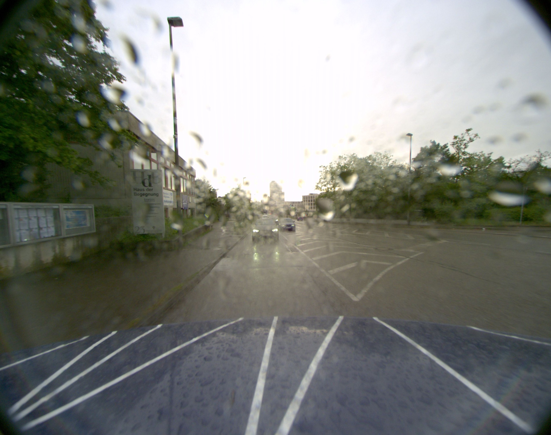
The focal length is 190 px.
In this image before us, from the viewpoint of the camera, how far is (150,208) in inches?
355

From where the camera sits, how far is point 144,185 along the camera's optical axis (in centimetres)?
887

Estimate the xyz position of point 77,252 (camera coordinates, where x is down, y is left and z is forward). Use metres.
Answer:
(1.13, 6.90, 6.70)

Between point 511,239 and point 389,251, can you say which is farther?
point 511,239

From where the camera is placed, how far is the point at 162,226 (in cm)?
917

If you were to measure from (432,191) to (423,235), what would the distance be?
11.4m

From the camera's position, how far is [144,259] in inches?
300

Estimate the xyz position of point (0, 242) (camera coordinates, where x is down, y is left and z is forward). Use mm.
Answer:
(525, 6476, 4545)

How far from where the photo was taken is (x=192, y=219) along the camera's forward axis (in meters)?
18.1

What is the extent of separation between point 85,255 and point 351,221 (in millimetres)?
38197

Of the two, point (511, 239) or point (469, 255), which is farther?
point (511, 239)

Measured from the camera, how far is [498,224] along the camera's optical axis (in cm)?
1647

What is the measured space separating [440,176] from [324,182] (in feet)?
89.4

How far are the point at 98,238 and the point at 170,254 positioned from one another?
2.67 m

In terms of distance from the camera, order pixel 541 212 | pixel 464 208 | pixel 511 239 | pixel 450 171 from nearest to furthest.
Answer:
1. pixel 511 239
2. pixel 541 212
3. pixel 464 208
4. pixel 450 171

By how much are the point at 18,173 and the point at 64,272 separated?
4.04m

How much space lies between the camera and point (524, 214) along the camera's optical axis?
16.1 m

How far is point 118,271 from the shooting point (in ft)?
18.9

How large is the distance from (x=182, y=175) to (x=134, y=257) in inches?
521

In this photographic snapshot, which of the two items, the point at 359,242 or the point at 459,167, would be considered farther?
the point at 459,167

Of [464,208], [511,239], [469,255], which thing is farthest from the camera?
[464,208]

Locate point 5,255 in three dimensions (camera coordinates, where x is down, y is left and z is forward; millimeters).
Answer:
(854, 6510, 4645)

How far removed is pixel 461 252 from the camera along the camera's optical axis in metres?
7.60
